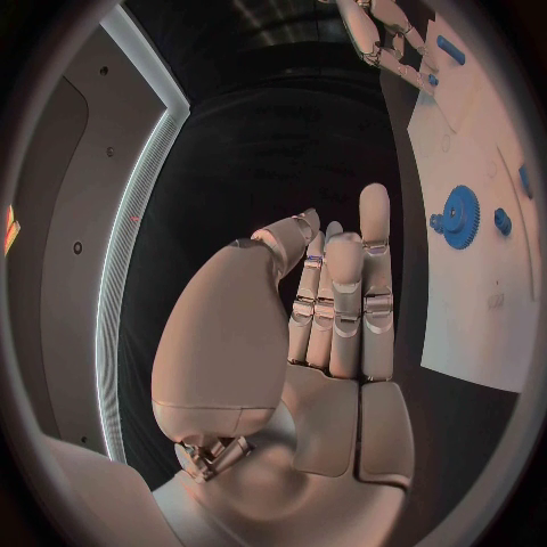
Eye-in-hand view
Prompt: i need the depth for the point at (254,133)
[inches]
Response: 31 in

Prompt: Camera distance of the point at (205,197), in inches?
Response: 32 in

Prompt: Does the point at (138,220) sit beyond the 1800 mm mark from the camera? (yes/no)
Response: no

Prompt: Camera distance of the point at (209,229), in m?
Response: 0.76 m

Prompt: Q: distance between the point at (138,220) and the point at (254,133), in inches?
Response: 41 in

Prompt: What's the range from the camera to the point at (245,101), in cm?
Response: 87 cm

